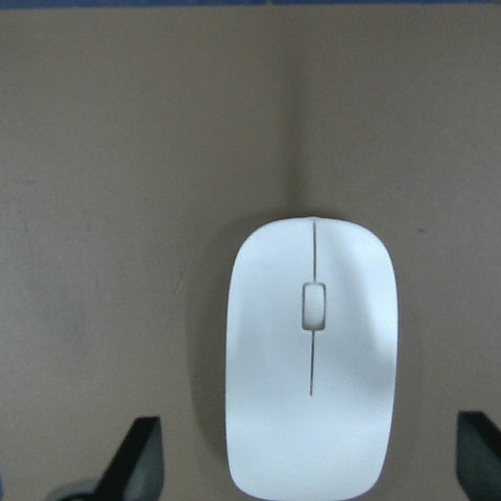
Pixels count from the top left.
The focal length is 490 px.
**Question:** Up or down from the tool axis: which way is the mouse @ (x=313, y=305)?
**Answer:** Go up.

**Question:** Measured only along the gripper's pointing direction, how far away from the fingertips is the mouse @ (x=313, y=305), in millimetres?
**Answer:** It's 11 mm.

